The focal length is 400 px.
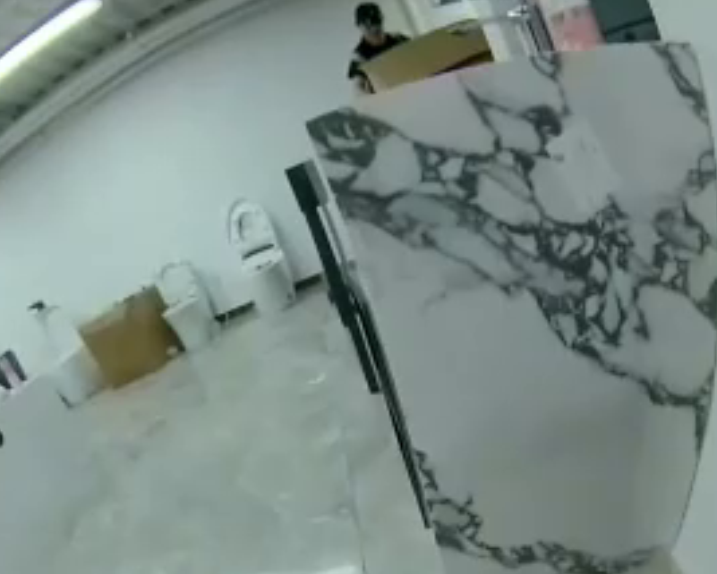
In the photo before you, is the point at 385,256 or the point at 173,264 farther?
the point at 173,264

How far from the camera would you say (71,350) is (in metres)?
3.53

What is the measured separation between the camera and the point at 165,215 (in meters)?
3.62

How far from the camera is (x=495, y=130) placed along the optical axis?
427 millimetres

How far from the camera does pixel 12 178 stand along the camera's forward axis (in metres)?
3.29

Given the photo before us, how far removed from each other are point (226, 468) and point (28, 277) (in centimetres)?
360.5

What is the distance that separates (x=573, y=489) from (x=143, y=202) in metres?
3.93

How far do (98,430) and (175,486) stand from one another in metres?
1.51

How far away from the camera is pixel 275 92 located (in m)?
3.64

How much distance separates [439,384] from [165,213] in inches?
146.76

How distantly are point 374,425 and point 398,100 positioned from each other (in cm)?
112.0

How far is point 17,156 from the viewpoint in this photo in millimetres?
3277

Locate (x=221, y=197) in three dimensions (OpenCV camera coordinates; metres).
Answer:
(-1.177, -0.853, 3.688)

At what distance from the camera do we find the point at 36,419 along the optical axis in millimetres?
1634

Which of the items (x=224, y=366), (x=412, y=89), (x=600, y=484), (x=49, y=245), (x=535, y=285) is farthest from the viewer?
(x=49, y=245)

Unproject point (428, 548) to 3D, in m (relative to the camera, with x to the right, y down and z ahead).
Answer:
(0.180, 0.546, 0.770)

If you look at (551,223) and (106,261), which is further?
(106,261)

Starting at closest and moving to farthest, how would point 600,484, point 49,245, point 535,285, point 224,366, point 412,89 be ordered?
1. point 412,89
2. point 535,285
3. point 600,484
4. point 224,366
5. point 49,245

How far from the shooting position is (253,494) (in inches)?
44.98

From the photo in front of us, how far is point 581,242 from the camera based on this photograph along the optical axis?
458 millimetres

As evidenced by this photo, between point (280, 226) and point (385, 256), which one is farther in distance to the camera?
point (280, 226)

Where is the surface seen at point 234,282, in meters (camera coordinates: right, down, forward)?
(-1.134, -0.076, 3.806)

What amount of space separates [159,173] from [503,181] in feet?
12.36
